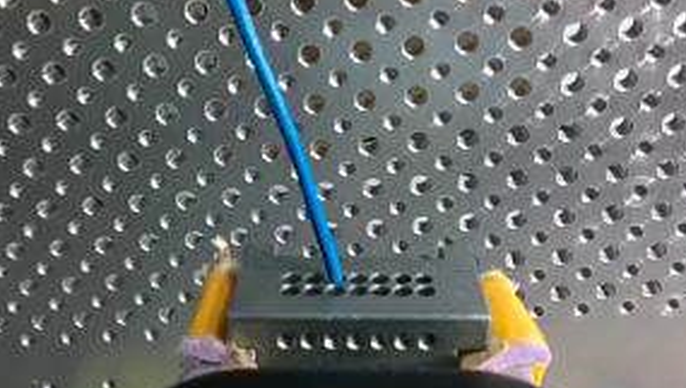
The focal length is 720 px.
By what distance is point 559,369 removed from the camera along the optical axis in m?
0.348

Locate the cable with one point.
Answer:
(263,73)

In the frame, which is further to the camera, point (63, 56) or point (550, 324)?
point (550, 324)

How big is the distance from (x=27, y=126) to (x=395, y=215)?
0.157 meters

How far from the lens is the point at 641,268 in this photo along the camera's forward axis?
319 mm

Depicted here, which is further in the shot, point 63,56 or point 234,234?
point 234,234

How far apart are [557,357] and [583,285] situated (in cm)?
4.2

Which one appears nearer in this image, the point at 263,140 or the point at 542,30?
the point at 542,30

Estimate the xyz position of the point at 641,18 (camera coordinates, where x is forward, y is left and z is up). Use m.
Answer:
(0.267, -0.110, 0.065)

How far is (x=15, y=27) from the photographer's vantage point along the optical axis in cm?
27.6

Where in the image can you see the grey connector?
(359, 309)

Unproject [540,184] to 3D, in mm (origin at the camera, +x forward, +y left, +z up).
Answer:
(301, -82, 4)

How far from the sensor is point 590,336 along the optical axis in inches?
13.30

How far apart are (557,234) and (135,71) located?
187 mm

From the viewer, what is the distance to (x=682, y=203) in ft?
0.994

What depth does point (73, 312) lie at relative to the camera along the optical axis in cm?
34.0

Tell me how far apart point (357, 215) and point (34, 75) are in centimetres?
14.1

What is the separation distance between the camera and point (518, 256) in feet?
1.052

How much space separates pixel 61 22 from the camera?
0.275 m
